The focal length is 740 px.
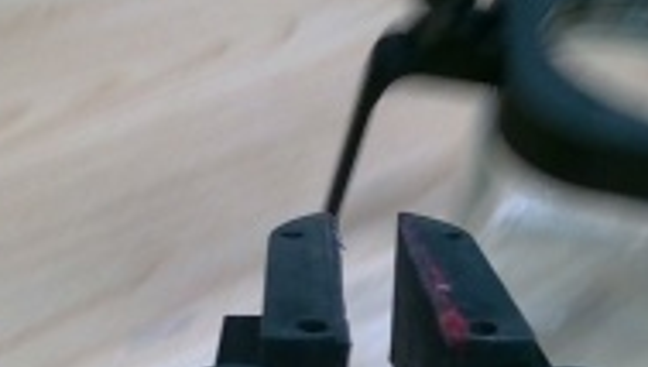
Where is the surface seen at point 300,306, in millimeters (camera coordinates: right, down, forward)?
(-3, 13, 80)

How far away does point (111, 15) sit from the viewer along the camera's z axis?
12.23 inches

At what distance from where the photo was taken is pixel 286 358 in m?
0.07

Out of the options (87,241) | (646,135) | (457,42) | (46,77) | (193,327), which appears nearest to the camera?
(646,135)

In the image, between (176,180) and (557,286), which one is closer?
(557,286)

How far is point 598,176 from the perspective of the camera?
5.07 inches

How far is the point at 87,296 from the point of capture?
193mm

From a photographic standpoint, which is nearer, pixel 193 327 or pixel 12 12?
pixel 193 327

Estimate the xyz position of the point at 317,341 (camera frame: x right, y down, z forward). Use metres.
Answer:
(-0.001, 0.016, 0.075)

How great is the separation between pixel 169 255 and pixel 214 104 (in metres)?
0.08

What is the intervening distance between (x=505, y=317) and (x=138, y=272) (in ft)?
0.47

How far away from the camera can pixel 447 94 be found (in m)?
0.28

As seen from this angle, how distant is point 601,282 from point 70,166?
0.16 meters

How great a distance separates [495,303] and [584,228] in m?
0.07

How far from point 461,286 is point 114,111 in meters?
0.20

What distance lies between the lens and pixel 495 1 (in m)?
0.16

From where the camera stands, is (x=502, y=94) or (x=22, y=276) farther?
(x=22, y=276)

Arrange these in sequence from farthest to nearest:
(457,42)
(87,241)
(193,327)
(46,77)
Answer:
(46,77)
(87,241)
(193,327)
(457,42)

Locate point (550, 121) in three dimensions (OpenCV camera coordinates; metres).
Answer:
(0.038, -0.010, 0.128)

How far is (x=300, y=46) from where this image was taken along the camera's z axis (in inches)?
11.95

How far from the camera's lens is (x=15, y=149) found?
23.8 cm

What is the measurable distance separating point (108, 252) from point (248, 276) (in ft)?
0.13

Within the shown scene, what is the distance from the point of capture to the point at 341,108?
27.1cm
